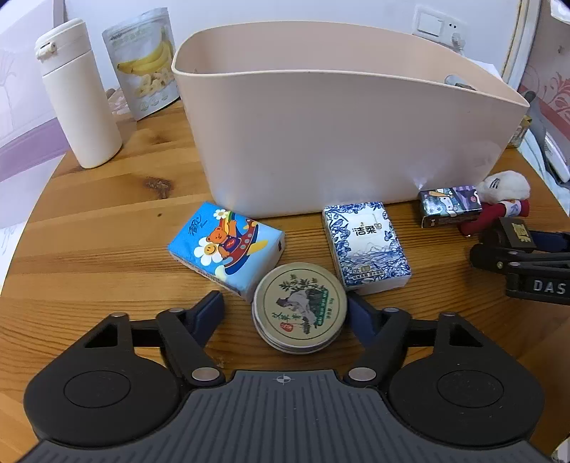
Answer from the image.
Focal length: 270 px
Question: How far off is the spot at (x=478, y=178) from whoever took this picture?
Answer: 19.7 centimeters.

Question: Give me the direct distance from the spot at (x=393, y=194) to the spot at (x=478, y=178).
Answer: 10.2 centimeters.

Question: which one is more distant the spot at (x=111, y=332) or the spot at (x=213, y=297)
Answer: The spot at (x=213, y=297).

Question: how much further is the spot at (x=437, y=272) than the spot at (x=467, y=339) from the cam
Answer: 10.0 centimeters.

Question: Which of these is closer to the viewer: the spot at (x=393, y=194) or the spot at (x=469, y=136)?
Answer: The spot at (x=469, y=136).

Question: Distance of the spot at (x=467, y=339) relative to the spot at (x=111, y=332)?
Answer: 12.9 centimeters.

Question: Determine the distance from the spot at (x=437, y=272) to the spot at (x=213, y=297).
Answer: 15.5 centimeters.

